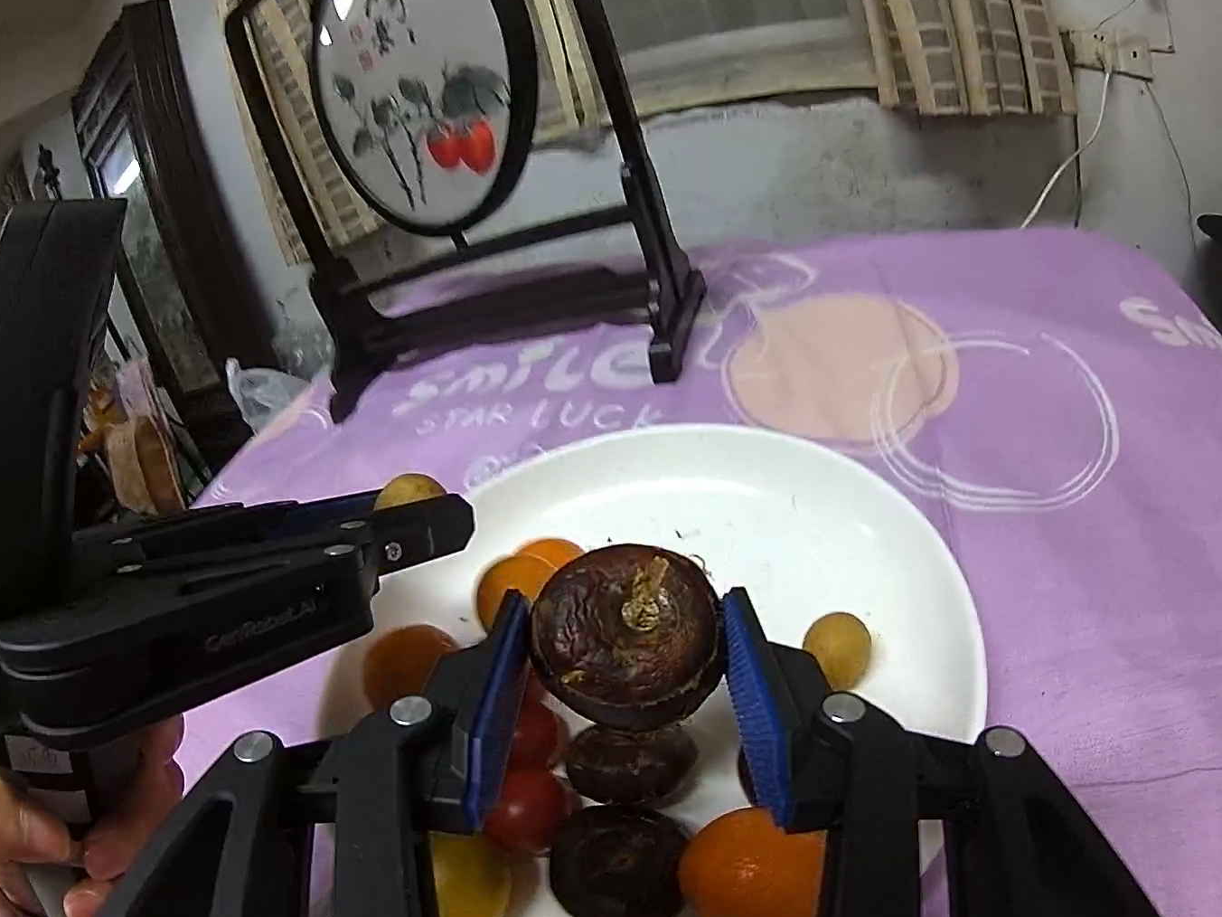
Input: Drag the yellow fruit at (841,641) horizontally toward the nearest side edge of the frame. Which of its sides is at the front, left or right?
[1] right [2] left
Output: 1
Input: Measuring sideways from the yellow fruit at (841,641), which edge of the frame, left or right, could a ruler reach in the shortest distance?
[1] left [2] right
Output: 2
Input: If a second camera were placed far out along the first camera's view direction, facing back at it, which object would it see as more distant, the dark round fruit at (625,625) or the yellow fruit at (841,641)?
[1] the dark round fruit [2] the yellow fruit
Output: 1
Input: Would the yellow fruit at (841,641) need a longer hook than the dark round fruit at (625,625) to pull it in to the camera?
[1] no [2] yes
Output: 2
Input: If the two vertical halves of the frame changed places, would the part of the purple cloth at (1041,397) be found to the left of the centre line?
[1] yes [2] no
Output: 1
